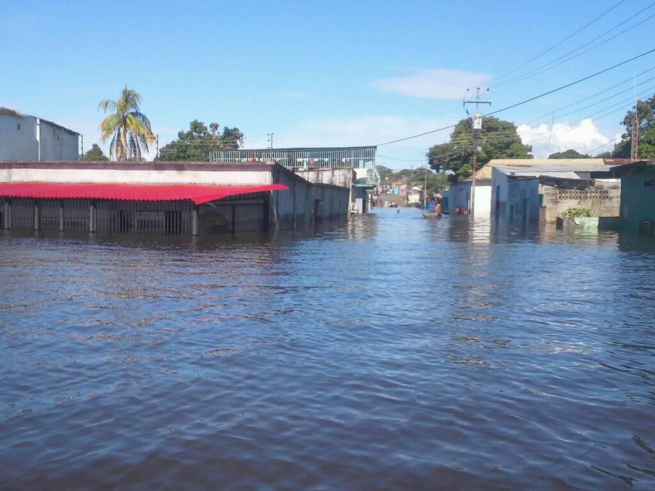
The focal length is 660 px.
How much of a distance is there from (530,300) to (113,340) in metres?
8.23

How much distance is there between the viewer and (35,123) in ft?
157

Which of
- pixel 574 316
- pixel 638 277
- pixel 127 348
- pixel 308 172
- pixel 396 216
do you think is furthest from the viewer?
pixel 396 216

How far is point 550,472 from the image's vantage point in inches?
202

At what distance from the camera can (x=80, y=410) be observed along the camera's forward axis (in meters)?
6.32

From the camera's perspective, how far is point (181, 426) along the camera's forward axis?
5948 millimetres

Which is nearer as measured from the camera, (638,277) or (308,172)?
(638,277)

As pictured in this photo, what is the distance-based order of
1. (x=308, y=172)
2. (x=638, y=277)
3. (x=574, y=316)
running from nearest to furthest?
(x=574, y=316)
(x=638, y=277)
(x=308, y=172)

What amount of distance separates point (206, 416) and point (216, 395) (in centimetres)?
62

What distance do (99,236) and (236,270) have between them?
44.3ft

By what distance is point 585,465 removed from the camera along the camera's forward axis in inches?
207

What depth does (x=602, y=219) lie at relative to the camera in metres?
42.5

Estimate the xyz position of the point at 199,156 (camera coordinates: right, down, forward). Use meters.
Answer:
(-13.93, -9.69, 71.40)

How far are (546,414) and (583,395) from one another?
0.85m

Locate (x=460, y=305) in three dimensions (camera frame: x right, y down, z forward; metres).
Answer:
(2.55, 1.15, 12.65)

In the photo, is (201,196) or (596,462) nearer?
(596,462)

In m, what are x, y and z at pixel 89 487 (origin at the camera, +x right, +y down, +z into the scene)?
(-1.74, 1.77, 4.77)

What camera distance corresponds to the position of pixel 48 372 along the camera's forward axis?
755cm

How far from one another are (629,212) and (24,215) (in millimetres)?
33079

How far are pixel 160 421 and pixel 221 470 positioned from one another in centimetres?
121

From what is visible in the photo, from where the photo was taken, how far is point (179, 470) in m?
5.07

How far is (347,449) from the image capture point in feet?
18.1

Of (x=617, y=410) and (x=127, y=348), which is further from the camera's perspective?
(x=127, y=348)
